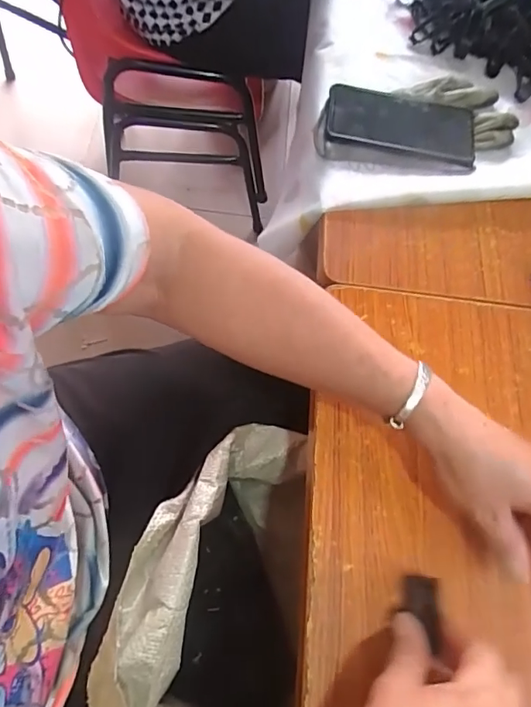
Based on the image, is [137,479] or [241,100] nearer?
[137,479]

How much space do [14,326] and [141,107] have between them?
29.88 inches

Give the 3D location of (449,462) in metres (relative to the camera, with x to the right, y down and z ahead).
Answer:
(0.122, 0.072, 0.321)

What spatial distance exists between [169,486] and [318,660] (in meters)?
0.226

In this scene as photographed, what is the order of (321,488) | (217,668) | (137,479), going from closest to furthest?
(321,488)
(137,479)
(217,668)

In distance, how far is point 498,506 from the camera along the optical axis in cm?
32.2

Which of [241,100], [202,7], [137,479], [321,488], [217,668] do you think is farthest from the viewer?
[241,100]

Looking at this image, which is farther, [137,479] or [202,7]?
[202,7]

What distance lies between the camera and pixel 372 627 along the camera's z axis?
1.149 ft

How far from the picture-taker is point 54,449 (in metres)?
0.338

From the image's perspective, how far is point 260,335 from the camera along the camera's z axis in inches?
12.87

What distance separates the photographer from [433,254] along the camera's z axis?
1.561 ft

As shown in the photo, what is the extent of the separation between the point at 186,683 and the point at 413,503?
1.523 feet

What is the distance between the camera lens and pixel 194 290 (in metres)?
0.313

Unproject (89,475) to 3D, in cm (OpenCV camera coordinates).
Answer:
(-16.4, 11.3, 44.9)

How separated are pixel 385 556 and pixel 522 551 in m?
0.095

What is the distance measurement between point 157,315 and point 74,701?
1.264 ft

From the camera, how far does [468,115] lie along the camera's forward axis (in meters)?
0.528

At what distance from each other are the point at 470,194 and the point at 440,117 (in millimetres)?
94

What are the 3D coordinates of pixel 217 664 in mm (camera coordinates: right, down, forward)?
(-65, 415, 643)

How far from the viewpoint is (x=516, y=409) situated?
427 millimetres

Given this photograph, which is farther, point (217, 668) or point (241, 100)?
point (241, 100)

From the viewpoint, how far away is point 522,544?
0.329m
